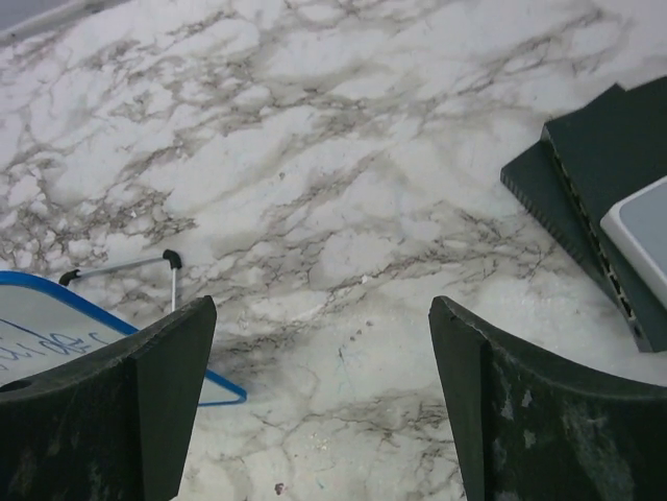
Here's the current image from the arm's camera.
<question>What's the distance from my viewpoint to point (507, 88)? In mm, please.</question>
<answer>about 340 mm</answer>
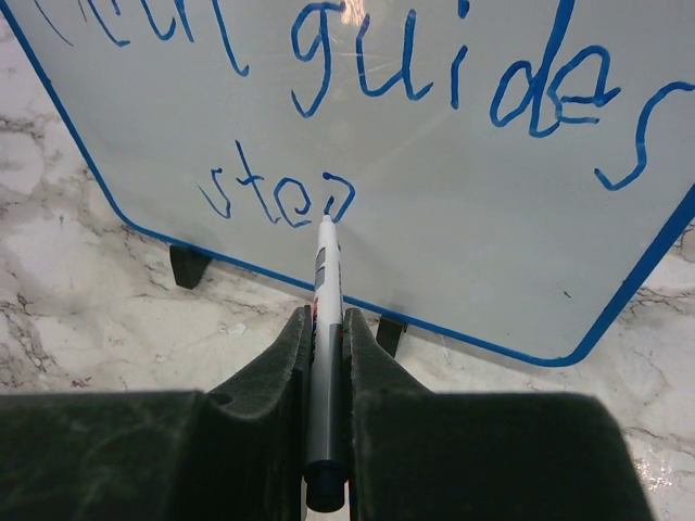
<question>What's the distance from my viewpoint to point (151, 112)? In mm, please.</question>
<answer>about 205 mm</answer>
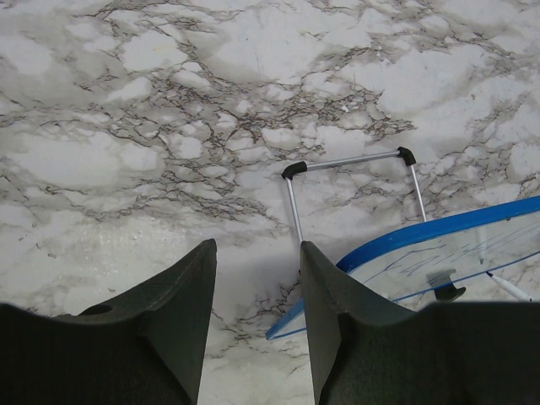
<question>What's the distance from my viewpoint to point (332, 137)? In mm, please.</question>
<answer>about 348 mm</answer>
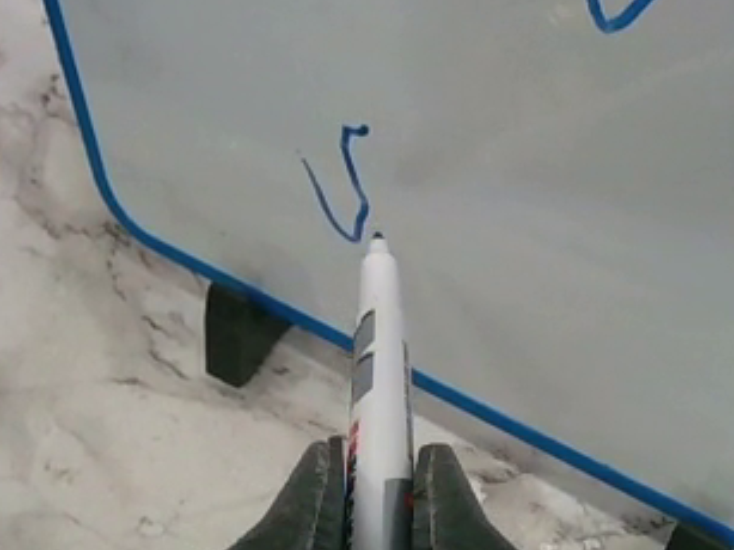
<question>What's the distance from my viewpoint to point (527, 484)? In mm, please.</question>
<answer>about 250 mm</answer>
